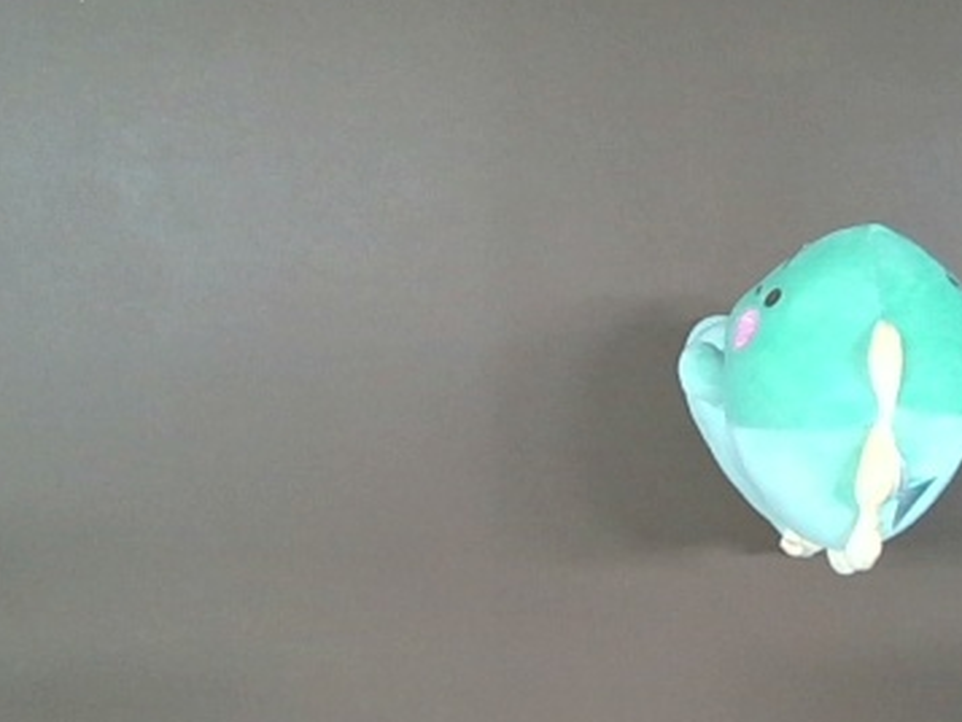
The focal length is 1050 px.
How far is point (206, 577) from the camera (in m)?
0.583
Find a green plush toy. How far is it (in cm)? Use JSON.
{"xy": [836, 394], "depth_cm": 37.9}
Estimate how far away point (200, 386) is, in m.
0.567
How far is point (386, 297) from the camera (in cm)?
55.5
